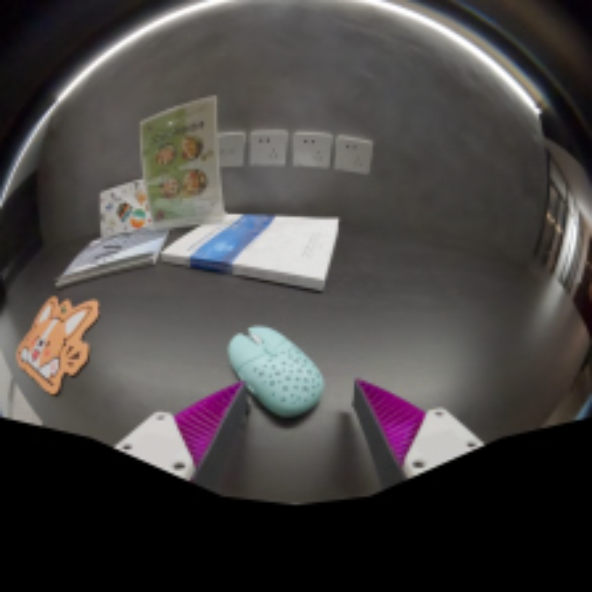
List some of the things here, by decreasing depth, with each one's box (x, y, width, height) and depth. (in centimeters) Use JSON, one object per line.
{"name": "white patterned card", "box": [100, 180, 53, 58], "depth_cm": 48.7}
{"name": "white wall socket", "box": [336, 135, 37, 39], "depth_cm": 46.6}
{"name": "white wall socket", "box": [293, 132, 40, 37], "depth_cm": 46.4}
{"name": "white wall socket", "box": [248, 130, 40, 36], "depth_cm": 46.0}
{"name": "white wall socket", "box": [219, 132, 27, 34], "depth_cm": 45.1}
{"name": "thin gray book", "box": [56, 230, 113, 58], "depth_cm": 40.3}
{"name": "white book with blue band", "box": [161, 214, 177, 77], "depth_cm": 38.4}
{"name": "mint green computer mouse", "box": [227, 328, 98, 90], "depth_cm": 18.7}
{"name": "white wall socket", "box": [116, 412, 80, 69], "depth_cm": 6.9}
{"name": "white wall socket", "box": [404, 410, 80, 68], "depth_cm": 6.9}

